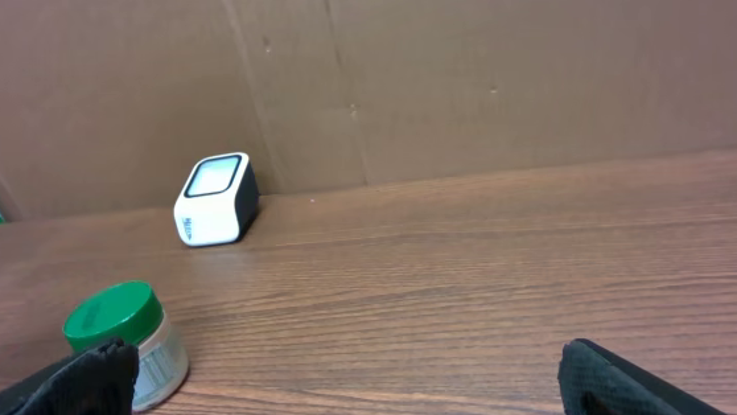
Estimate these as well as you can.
Please compute the straight-line distance between the surface at <283, 72> and the surface at <136, 394>. Answer in mm. No need to be exact. 443
Verify: the surface at <127, 239> has smaller depth from the camera than the surface at <686, 150>. no
Is the surface at <542, 354> nearer to the camera than the surface at <407, 246>, or the other way round? surface at <542, 354>
The surface at <136, 394> nearer to the lens than the surface at <283, 72>? yes
Tell me the distance between the camera and the surface at <547, 135>. Answer in mm. No need to be exact. 576
